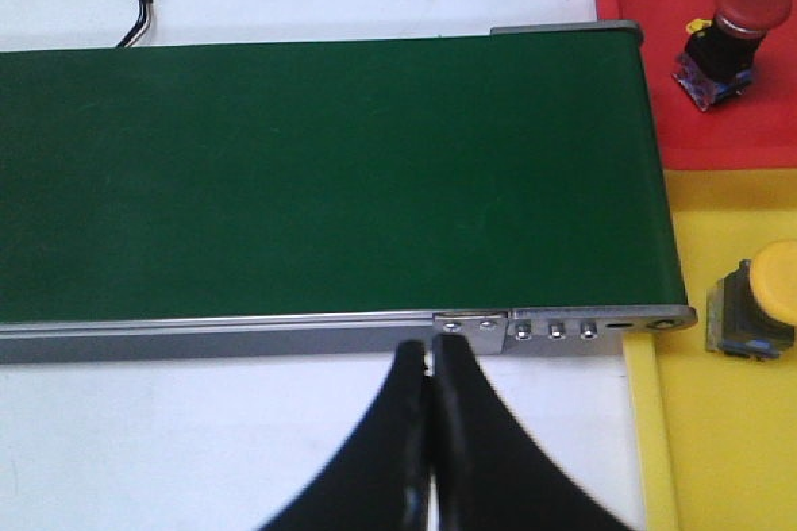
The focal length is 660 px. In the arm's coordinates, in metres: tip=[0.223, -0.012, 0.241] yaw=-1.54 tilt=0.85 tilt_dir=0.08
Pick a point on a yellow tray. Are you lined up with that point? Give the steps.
Yellow tray: pixel (703, 469)
Spot straight below the gripper: (470, 500)
Gap right in the image ≈ 0.110 m
Gap up in the image ≈ 0.013 m
Image right, in the arm's axes = (cos(yaw), sin(yaw)) = (cos(-1.54), sin(-1.54)) = (0.031, -1.000)
Image up, in the arm's axes = (-sin(yaw), cos(yaw)) = (1.000, 0.031)
Move = gap right × image right + gap up × image up = 0.110 × (0.031, -1.000) + 0.013 × (1.000, 0.031) = (0.016, -0.110) m
Target = tip + move = (0.223, -0.012) + (0.016, -0.110) = (0.239, -0.122) m
Length of the move = √(0.016² + (-0.110)²) = 0.111 m
Lined up (within 0.02 m)? 0.111 ≥ 0.02, so no
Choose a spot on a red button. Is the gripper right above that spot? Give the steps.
Red button: pixel (736, 20)
Spot straight below the gripper: (470, 500)
Gap right in the image ≈ 0.145 m
Gap up in the image ≈ 0.218 m
Image right, in the arm's axes = (cos(yaw), sin(yaw)) = (cos(-1.54), sin(-1.54)) = (0.031, -1.000)
Image up, in the arm's axes = (-sin(yaw), cos(yaw)) = (1.000, 0.031)
Move = gap right × image right + gap up × image up = 0.145 × (0.031, -1.000) + 0.218 × (1.000, 0.031) = (0.222, -0.138) m
Target = tip + move = (0.223, -0.012) + (0.222, -0.138) = (0.445, -0.150) m
Length of the move = √(0.222² + (-0.138)²) = 0.261 m
Lined up (within 0.02 m)? 0.261 ≥ 0.02, so no
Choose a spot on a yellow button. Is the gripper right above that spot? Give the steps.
Yellow button: pixel (782, 295)
Spot straight below the gripper: (470, 500)
Gap right in the image ≈ 0.133 m
Gap up in the image ≈ 0.071 m
Image right, in the arm's axes = (cos(yaw), sin(yaw)) = (cos(-1.54), sin(-1.54)) = (0.031, -1.000)
Image up, in the arm's axes = (-sin(yaw), cos(yaw)) = (1.000, 0.031)
Move = gap right × image right + gap up × image up = 0.133 × (0.031, -1.000) + 0.071 × (1.000, 0.031) = (0.075, -0.131) m
Target = tip + move = (0.223, -0.012) + (0.075, -0.131) = (0.298, -0.143) m
Length of the move = √(0.075² + (-0.131)²) = 0.151 m
Lined up (within 0.02 m)? 0.151 ≥ 0.02, so no
